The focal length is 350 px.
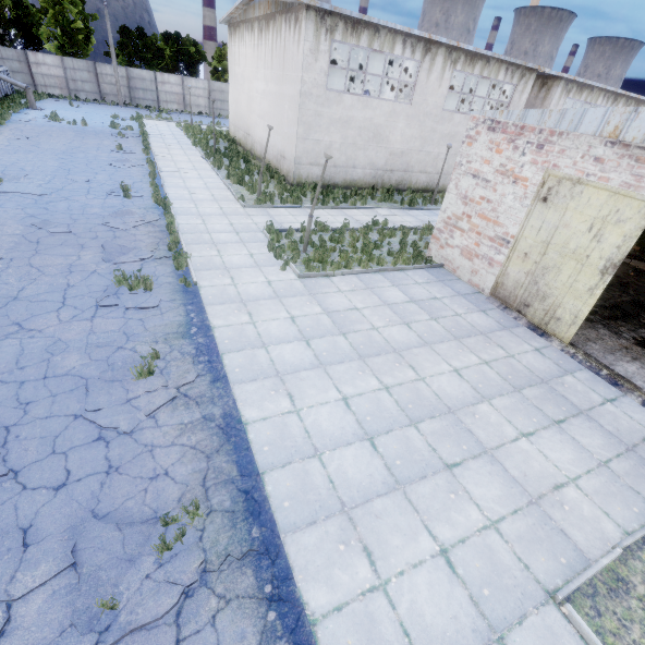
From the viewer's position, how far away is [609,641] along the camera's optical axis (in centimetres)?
411

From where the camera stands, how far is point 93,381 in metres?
6.38

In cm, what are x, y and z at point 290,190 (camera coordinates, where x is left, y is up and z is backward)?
(172, 716, -1909)

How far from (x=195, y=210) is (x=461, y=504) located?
46.8 ft

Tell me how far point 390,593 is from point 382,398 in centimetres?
337

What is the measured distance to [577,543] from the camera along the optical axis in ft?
16.6

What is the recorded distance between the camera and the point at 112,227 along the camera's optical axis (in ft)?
40.0

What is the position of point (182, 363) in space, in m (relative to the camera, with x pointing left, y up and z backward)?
(2.83, -0.84, -7.13)

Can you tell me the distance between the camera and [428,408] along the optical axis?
7006 millimetres

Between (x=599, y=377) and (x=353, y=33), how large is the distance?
18.7m

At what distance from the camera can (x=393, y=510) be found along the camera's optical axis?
5.14 meters

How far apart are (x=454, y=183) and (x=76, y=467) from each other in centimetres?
1315

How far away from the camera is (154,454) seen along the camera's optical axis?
5.41 m

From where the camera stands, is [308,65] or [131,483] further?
[308,65]

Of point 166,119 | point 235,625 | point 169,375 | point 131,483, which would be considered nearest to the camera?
point 235,625

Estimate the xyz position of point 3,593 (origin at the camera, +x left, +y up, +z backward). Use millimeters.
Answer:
(3445, -2936, -3804)

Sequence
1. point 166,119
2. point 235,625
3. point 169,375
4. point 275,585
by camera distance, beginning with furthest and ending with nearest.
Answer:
1. point 166,119
2. point 169,375
3. point 275,585
4. point 235,625

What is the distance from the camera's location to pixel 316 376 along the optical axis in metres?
7.36

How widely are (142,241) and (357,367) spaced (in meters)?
8.62

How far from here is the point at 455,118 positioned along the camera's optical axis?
2225 centimetres

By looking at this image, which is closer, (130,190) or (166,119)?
(130,190)

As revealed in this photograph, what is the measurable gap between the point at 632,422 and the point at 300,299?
833cm

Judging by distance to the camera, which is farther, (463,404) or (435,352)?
(435,352)
